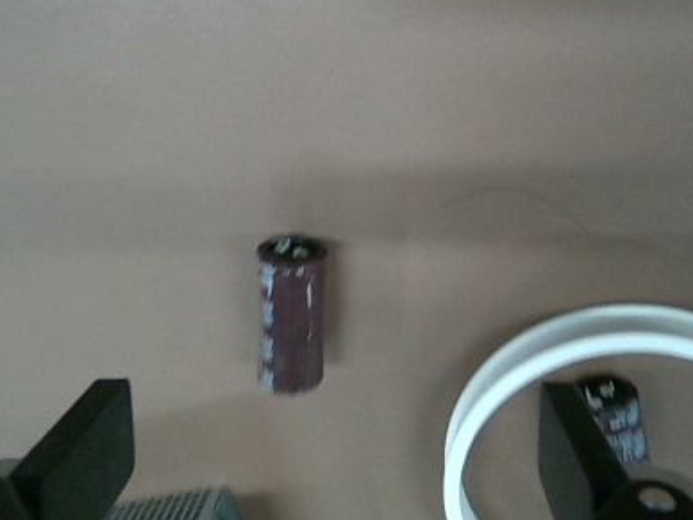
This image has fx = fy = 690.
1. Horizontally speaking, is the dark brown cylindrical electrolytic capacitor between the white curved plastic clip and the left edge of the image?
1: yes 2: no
1
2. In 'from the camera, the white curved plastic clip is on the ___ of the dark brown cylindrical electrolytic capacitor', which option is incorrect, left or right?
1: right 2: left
2
